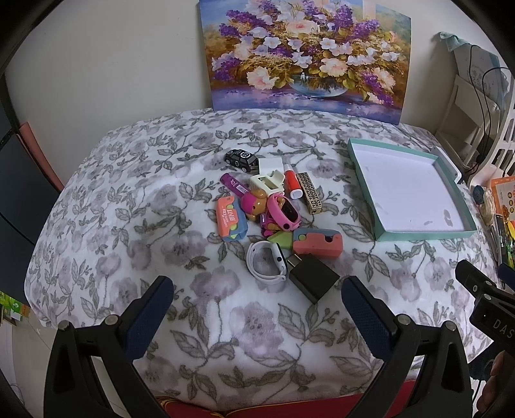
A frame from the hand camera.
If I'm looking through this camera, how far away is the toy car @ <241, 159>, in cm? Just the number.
34.9

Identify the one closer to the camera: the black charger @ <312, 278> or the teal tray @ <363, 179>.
black charger

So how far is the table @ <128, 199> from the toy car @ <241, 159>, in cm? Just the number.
25.1

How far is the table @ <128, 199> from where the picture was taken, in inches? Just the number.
13.8

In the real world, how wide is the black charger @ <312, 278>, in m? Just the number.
0.043

